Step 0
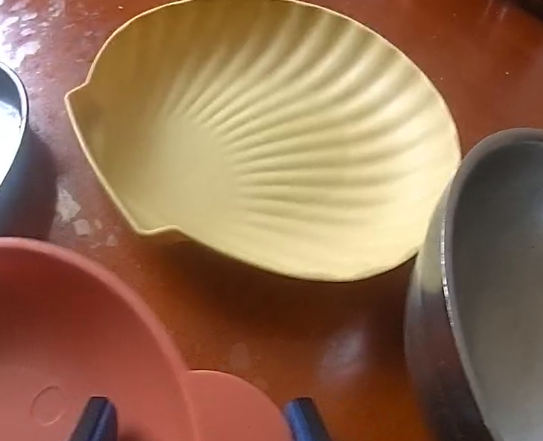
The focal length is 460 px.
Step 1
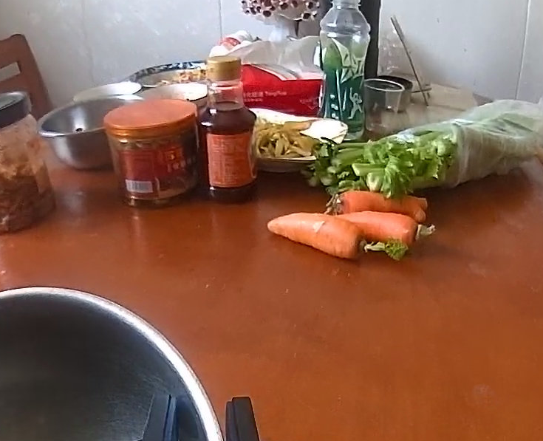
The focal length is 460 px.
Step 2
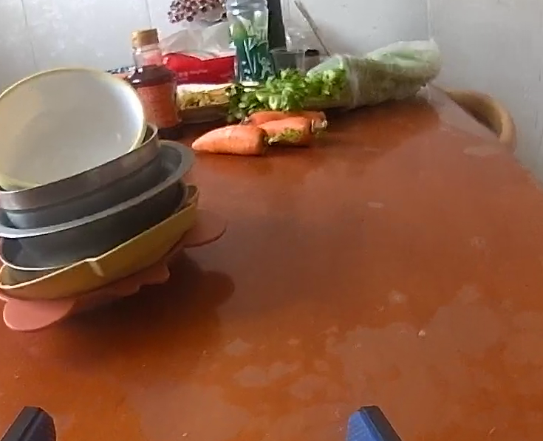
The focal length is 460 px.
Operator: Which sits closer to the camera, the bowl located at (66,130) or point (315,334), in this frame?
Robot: Point (315,334)
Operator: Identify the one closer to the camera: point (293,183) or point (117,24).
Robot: Point (293,183)
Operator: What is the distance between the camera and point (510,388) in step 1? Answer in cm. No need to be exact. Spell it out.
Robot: Twenty-eight centimetres
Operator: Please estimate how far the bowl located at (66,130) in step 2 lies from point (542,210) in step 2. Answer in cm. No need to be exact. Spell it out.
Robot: Forty centimetres
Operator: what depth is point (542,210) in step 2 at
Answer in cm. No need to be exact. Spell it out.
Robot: Thirty-six centimetres
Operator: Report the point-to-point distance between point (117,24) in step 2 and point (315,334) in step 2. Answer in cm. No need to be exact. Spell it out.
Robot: One hundred twenty-five centimetres
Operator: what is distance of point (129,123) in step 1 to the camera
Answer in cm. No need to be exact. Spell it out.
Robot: Forty-four centimetres
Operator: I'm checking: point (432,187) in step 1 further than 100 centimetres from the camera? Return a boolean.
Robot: False
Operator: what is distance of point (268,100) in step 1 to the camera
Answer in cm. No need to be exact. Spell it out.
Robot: Sixty-eight centimetres
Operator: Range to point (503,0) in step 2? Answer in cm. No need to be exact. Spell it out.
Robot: One hundred twelve centimetres
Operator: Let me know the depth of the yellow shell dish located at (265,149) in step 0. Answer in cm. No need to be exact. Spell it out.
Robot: Eighteen centimetres
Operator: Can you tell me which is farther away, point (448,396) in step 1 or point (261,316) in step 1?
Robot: Point (261,316) in step 1
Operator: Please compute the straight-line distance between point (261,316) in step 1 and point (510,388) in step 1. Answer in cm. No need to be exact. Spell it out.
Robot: Twenty centimetres
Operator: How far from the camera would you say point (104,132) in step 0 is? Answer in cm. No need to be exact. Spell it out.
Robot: Sixteen centimetres
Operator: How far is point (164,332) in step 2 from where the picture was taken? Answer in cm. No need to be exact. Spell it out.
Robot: Twenty-five centimetres
